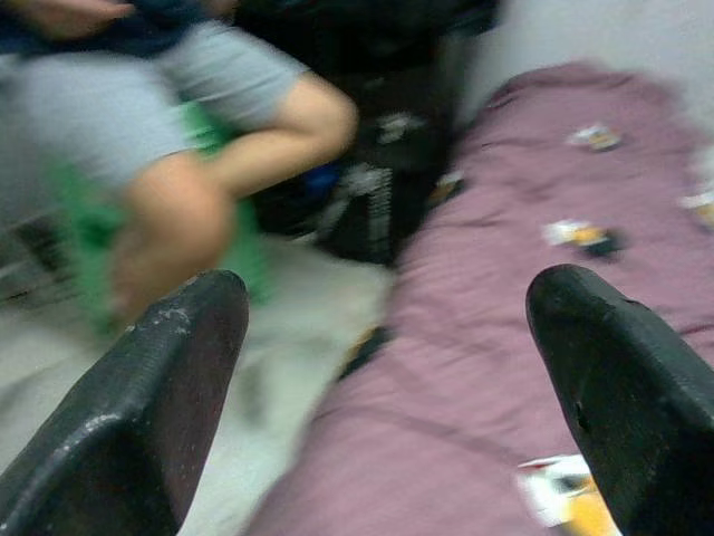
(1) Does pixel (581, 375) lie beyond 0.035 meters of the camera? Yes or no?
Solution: Yes.
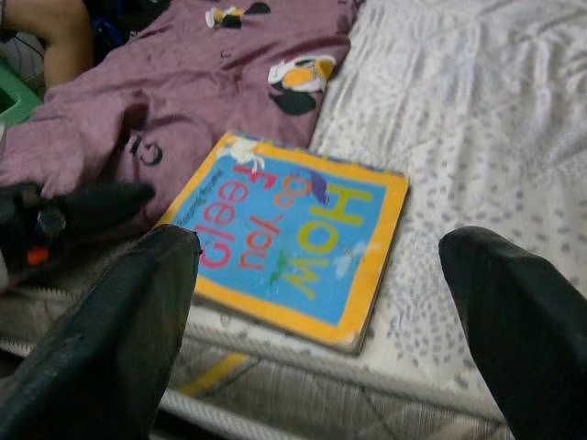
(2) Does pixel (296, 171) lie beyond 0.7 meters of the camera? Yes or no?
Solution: No.
